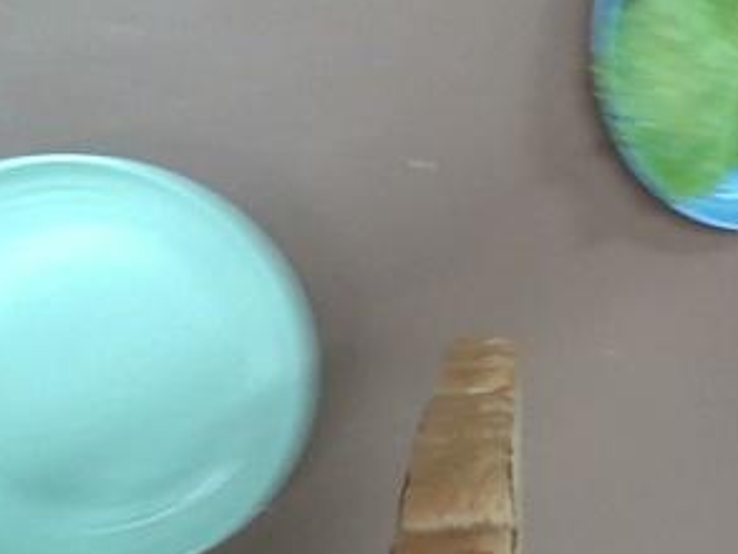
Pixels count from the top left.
(1) How much distance separates the camera from the spot at pixel (x=353, y=192) in centimeters? Just the number.
Solution: 51.4
(2) How much distance separates the camera from the spot at pixel (x=96, y=31) in centimeters? Just the number.
Solution: 47.8
(3) How much distance separates the camera from the spot at pixel (x=729, y=164) in centimeters? Just the number.
Solution: 52.1
